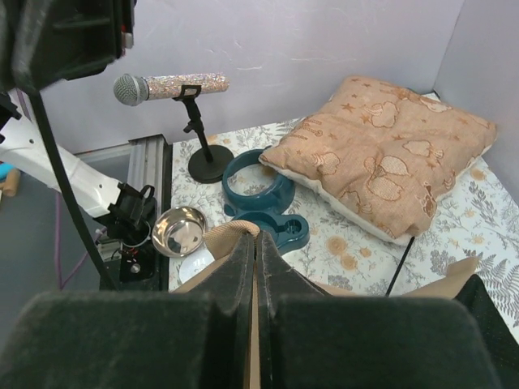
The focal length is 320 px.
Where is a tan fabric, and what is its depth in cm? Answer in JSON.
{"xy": [386, 149], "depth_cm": 62.1}
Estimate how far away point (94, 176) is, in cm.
53.9
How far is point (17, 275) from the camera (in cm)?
67.3
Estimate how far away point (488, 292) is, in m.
0.53
